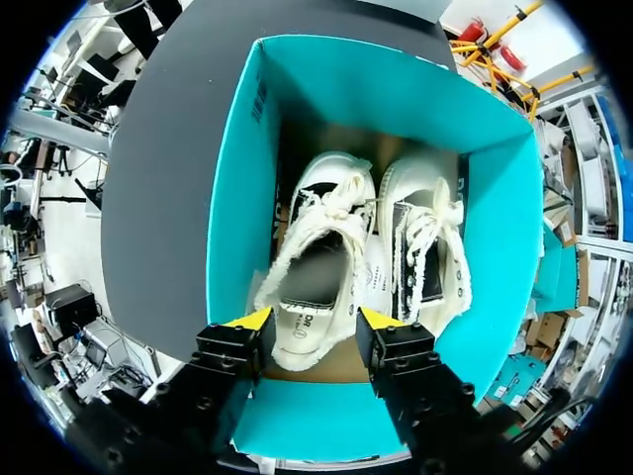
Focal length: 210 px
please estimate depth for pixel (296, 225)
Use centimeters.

18.6 centimeters

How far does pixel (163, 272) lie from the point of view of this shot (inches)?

10.3 inches

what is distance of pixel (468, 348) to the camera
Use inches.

7.0 inches

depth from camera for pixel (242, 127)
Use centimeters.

12.0 centimeters

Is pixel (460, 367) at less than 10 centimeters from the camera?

no

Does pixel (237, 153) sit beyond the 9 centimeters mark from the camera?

yes

